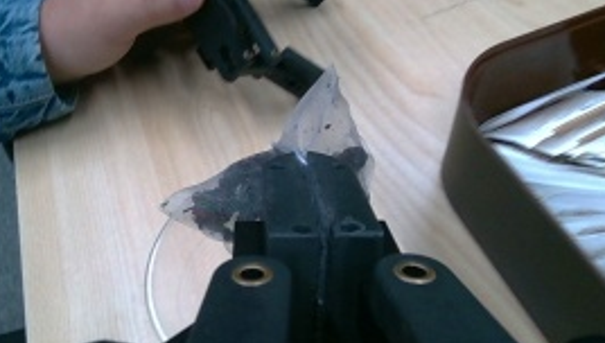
> Where along the depth axis is the brown box near 506,226, counting from the camera, in inches? Just the number.
8.4
> distance from camera to the spot at 75,116, in inches? Just the number.
12.5
> In this picture, how far from the camera is the spot at 129,328, in inches? Just the number.
9.1
